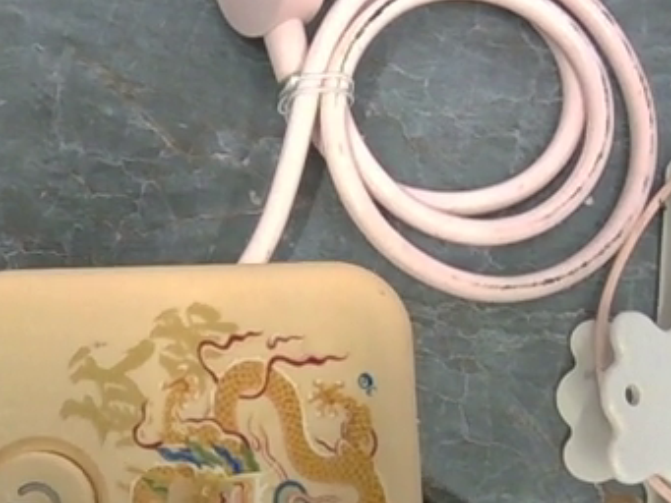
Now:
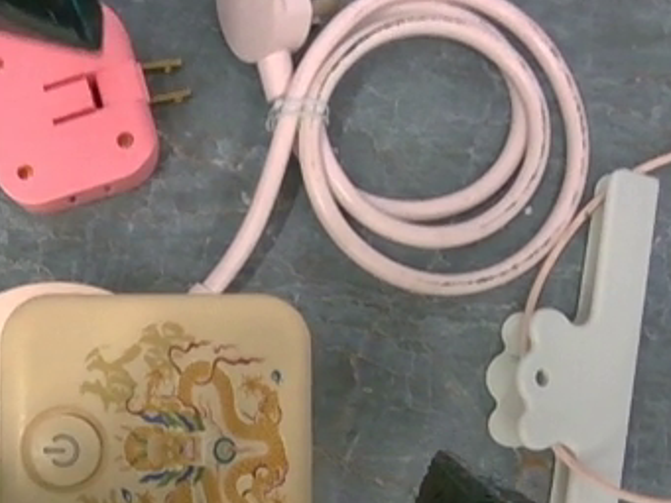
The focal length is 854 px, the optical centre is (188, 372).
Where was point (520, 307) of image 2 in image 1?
[590, 314]
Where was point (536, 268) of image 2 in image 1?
[606, 266]
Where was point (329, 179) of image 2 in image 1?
[359, 167]
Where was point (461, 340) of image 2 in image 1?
[522, 356]
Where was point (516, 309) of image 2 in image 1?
[585, 316]
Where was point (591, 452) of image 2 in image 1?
out of view
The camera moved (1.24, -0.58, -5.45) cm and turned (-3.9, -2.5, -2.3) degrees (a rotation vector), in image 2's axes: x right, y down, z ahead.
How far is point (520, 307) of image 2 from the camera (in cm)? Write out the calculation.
Same point in image 1: (590, 314)
Lens distortion: small
Without the rotation = (590, 314) rotated by (3.9, 2.5, 2.3) degrees = (643, 271)
Shift in x = 643 - 520 = 123 px
Pixels from centre = 643 - 188 = 455 px
Depth = (focal length × move right - pixels from centre × move ahead) / shift = (854 × 1.24 - 455 × (-5.45)) / 123 = (1058.96 - (-2479.75)) / 123 = 3538.71 / 123 = 28.8 cm
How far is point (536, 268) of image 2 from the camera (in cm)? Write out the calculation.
Same point in image 1: (606, 266)
Lens distortion: small
Without the rotation = (606, 266) rotated by (3.9, 2.5, 2.3) degrees = (663, 222)
Shift in x = 663 - 536 = 127 px
Pixels from centre = 663 - 188 = 475 px
Depth = (focal length × move right - pixels from centre × move ahead) / shift = (854 × 1.24 - 475 × (-5.45)) / 127 = (1058.96 - (-2588.75)) / 127 = 3647.71 / 127 = 28.7 cm
